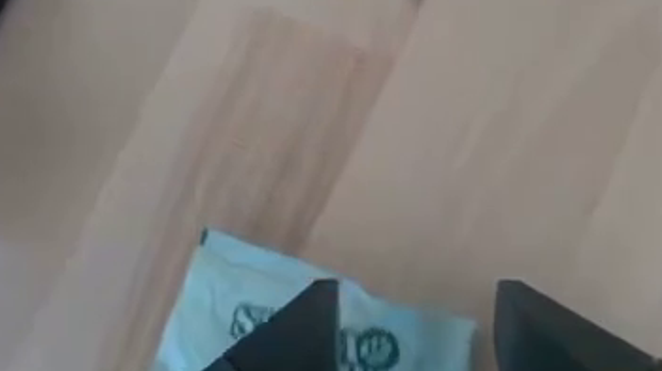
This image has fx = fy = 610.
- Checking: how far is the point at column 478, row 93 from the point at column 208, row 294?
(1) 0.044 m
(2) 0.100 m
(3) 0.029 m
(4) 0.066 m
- (4) 0.066 m
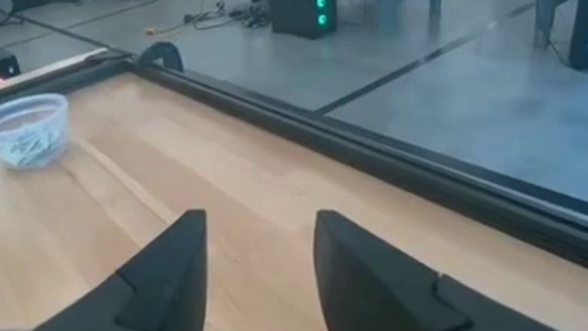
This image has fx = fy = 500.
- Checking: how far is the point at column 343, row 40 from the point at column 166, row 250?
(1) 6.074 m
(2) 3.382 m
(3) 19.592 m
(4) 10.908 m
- (2) 3.382 m
